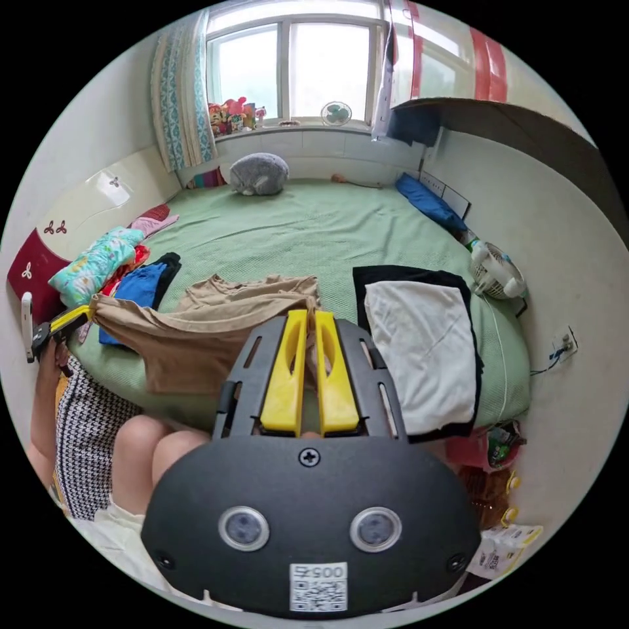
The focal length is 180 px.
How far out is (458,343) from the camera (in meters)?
0.31

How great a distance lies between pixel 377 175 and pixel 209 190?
4.725 ft

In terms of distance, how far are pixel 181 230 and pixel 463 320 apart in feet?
4.21

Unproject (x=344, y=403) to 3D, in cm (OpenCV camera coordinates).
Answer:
(1.2, 3.4, 6.8)

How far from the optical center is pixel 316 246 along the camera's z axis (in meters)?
0.65

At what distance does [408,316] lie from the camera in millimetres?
337

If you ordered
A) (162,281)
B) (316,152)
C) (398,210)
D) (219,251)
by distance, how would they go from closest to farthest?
(162,281)
(219,251)
(398,210)
(316,152)

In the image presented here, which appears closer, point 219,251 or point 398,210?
point 219,251

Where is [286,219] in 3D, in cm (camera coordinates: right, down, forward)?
(-13.9, -48.4, 81.1)

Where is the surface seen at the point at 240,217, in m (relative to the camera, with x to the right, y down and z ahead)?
(-0.397, -0.538, 0.841)

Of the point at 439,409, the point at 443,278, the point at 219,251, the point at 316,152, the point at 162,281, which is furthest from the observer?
the point at 316,152

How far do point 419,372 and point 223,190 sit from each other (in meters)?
1.70

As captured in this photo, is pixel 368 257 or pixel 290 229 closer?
pixel 368 257

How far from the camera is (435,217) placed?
83.8cm

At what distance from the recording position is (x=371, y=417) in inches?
2.44

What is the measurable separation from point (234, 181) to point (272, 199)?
0.35 metres

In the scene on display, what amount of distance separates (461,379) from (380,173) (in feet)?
5.36

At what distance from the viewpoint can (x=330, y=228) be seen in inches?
28.90

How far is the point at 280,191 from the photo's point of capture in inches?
42.54

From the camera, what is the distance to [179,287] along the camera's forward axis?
534 millimetres

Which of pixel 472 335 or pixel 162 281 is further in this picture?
pixel 162 281

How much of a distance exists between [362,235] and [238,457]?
799 millimetres

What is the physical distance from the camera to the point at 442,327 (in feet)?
1.09
